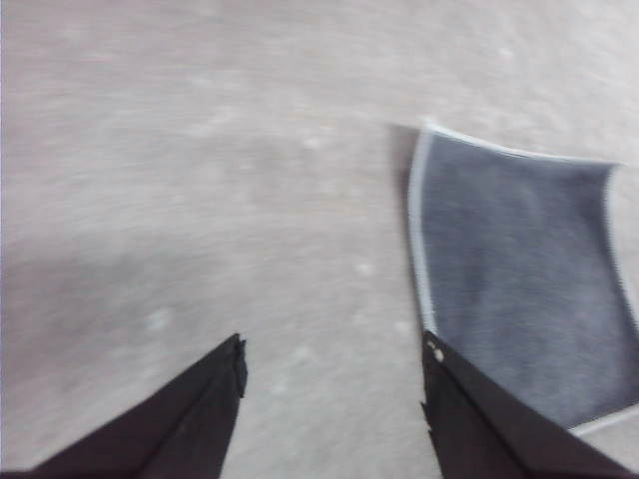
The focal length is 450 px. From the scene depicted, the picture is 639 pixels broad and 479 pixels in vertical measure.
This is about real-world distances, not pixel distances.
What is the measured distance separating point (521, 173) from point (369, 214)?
0.590ft

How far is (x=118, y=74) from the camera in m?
0.245

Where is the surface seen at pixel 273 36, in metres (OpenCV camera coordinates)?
(-0.041, -0.138, 0.312)

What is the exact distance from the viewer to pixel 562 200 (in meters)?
0.422

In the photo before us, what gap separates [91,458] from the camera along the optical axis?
71mm

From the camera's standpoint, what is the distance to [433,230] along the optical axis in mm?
329

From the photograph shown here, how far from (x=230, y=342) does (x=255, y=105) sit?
200mm

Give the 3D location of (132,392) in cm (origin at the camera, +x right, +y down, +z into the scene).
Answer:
(-8.8, 6.8, 20.1)

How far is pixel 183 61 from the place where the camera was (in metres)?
0.269

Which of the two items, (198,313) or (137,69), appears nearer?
(198,313)

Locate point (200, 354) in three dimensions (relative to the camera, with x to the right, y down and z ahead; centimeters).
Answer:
(-6.4, 5.6, 22.0)

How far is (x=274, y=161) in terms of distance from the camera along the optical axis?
27.9 cm

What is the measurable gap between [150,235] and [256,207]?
0.061 meters

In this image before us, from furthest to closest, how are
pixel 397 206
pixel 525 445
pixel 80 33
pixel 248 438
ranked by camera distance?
pixel 397 206, pixel 80 33, pixel 248 438, pixel 525 445

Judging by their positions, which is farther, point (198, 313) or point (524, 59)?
point (524, 59)

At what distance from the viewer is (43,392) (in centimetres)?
18.5

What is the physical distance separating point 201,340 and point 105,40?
0.171 m

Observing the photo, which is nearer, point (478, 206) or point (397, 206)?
point (397, 206)

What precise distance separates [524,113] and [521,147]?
4.4cm

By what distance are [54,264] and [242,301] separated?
87 mm

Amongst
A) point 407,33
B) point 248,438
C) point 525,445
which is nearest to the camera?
point 525,445

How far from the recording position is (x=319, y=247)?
0.276 meters

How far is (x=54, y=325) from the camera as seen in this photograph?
194 mm
